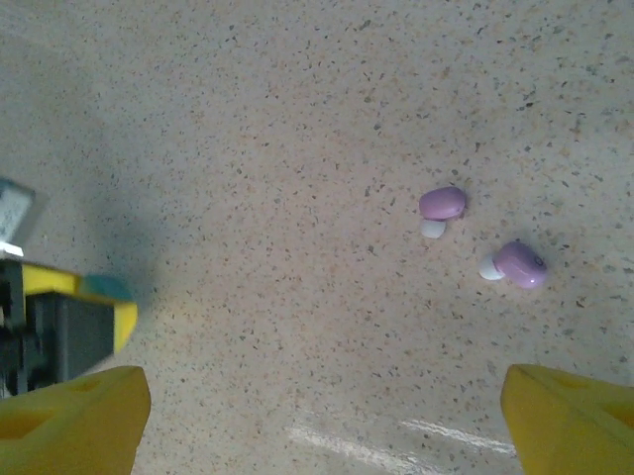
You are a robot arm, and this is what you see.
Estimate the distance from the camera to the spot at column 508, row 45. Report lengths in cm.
18.0 cm

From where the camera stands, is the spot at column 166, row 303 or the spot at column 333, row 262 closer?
the spot at column 333, row 262

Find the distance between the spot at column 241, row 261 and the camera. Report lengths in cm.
26.3 cm

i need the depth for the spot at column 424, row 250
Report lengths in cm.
19.8 cm

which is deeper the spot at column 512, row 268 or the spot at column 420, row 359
the spot at column 420, row 359

